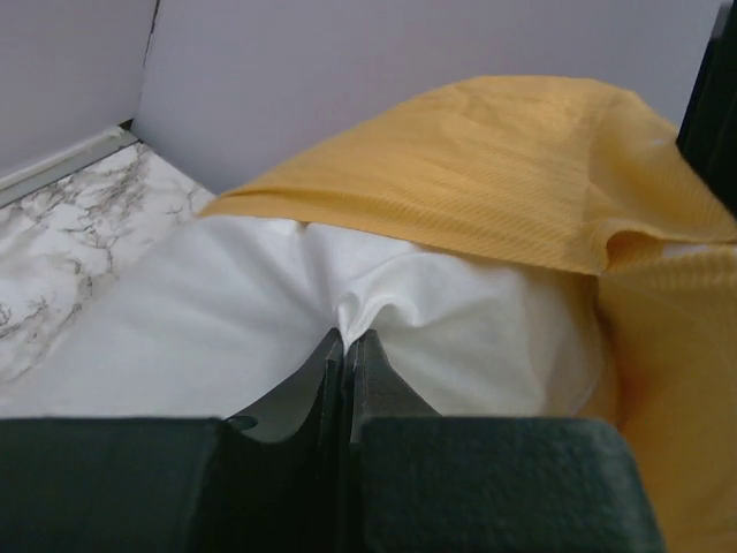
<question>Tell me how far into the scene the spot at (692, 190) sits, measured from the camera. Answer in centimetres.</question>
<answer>14.4 centimetres from the camera.</answer>
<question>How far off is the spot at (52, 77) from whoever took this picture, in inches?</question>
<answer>18.5 inches or so.</answer>
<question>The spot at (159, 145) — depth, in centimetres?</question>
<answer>Somewhere near 66.9 centimetres.</answer>
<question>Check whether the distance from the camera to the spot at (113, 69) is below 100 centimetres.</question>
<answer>yes</answer>
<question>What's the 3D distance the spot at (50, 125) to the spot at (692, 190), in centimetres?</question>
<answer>roughly 61.1 centimetres</answer>
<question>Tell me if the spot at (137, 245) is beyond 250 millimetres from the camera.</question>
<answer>yes</answer>
